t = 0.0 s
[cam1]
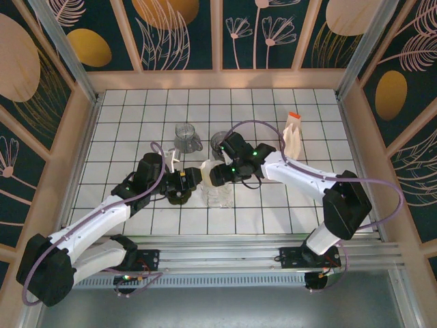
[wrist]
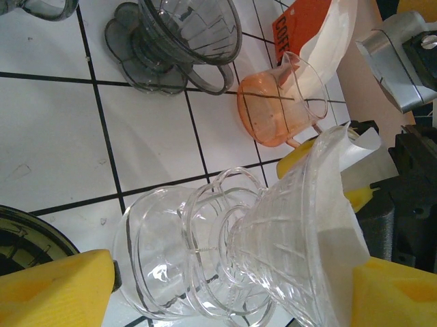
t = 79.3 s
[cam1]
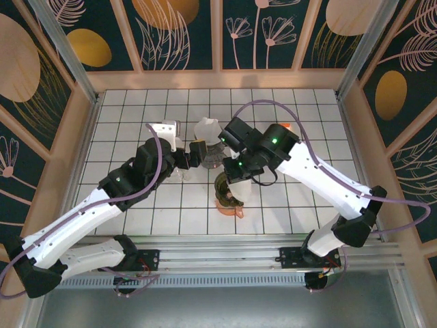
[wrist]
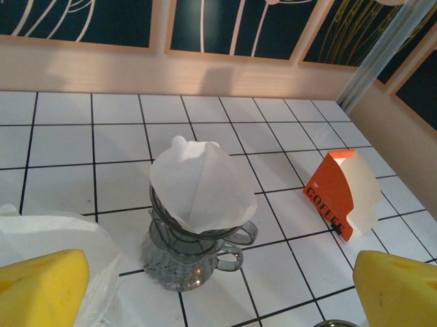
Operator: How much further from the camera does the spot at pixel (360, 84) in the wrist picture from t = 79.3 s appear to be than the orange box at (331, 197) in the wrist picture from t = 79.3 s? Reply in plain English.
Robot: Roughly 12.6 inches.
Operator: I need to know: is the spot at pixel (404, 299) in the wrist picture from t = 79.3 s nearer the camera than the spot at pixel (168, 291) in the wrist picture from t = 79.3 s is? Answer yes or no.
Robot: Yes.
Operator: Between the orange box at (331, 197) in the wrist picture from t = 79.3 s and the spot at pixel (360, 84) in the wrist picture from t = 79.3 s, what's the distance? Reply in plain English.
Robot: I'd say 19.4 inches.
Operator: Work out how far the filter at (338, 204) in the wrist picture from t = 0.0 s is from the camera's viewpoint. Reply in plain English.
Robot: It's roughly 3.4 inches from the lens.
